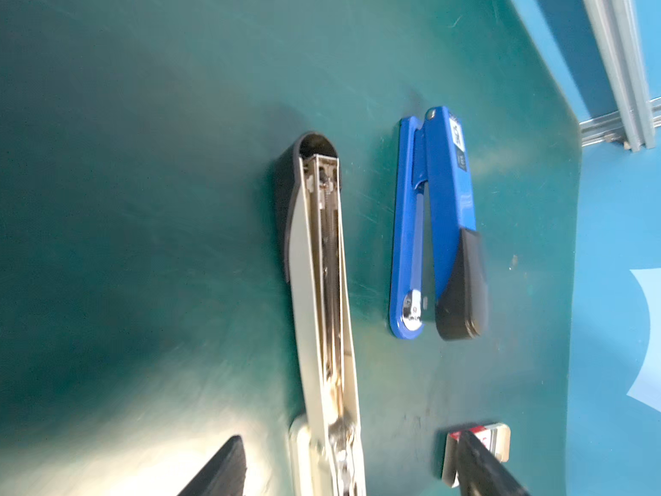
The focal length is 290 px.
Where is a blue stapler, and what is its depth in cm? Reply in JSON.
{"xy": [434, 162], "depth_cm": 19.4}
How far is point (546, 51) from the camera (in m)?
0.38
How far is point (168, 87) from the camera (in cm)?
11.9
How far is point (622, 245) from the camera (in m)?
0.51
